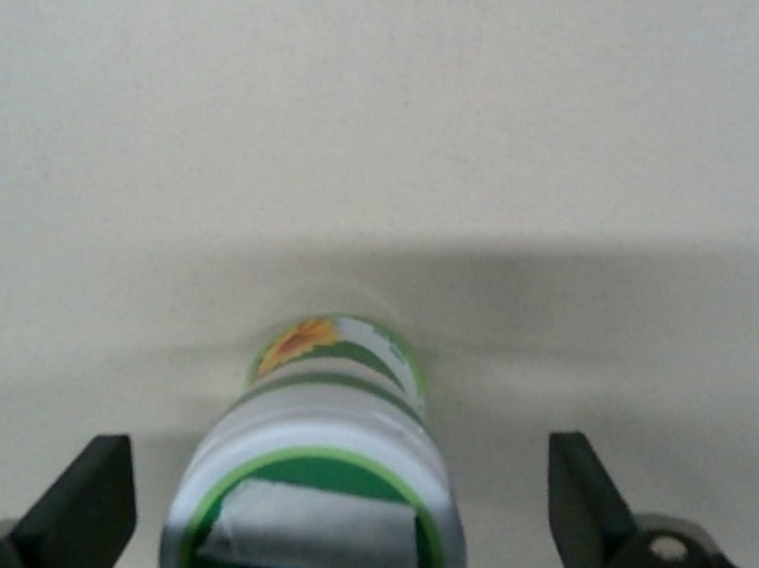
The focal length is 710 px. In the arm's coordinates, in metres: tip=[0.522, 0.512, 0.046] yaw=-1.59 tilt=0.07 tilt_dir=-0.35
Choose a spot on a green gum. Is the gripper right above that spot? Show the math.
Green gum: pixel (318, 517)
Where the gripper would land: (344, 439)
Offset right in the picture ≈ -0.003 m
Offset up in the picture ≈ 0.001 m
Picture right, in the arm's axes = (cos(yaw), sin(yaw)) = (cos(-1.59), sin(-1.59)) = (-0.019, -1.000)
Picture up, in the arm's axes = (-sin(yaw), cos(yaw)) = (1.000, -0.019)
Move = offset right × picture right + offset up × picture up = -0.003 × (-0.019, -1.000) + 0.001 × (1.000, -0.019) = (0.001, 0.003) m
Goal = tip + move = (0.522, 0.512) + (0.001, 0.003) = (0.523, 0.515) m
Length of the move = √(0.001² + 0.003²) = 0.003 m
Lined up (within 0.02 m)? 0.003 < 0.02, so yes
